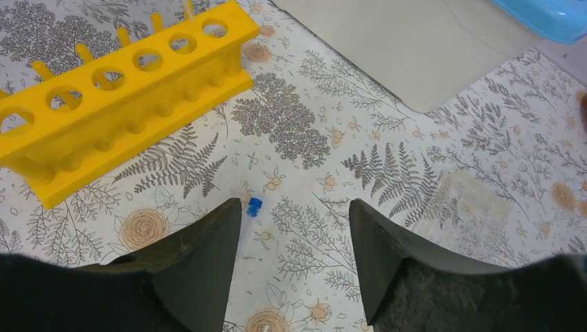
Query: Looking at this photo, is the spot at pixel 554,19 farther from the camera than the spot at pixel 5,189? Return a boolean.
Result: false
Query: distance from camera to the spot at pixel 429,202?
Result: The depth is 36cm.
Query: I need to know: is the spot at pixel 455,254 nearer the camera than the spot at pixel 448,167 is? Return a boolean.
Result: true
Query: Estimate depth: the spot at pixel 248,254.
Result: It's about 29cm away.
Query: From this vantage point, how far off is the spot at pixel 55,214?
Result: Approximately 26cm.
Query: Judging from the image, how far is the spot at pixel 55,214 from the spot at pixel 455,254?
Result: approx 31cm
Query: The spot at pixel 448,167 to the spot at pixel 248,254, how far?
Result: The distance is about 27cm.
